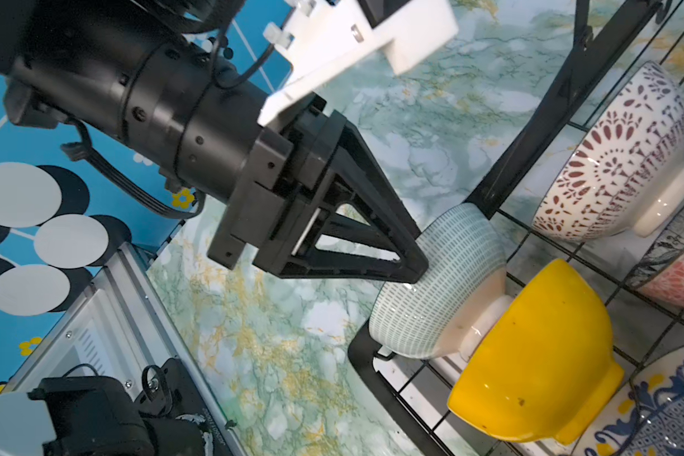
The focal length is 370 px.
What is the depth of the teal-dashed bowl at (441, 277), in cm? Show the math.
Actual span ~ 9.6 cm
Edges: (387, 347), (494, 229)
Span in pixels = sqrt((494 - 387)**2 + (347 - 229)**2) = 159 px
Depth = focal length * actual span / span in pixels = 370 * 9.6 / 159 = 22.3 cm
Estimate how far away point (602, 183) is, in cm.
21.0
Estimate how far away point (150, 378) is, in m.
0.412
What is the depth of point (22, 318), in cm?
48.7
